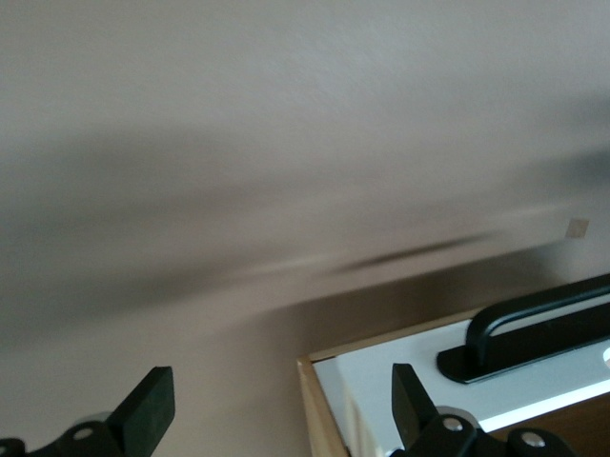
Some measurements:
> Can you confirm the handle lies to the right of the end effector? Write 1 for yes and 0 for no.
1
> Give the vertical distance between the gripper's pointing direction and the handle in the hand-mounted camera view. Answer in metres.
Looks like 0.009 metres up.
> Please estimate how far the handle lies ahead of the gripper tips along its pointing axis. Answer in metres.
Approx. 0.059 metres.
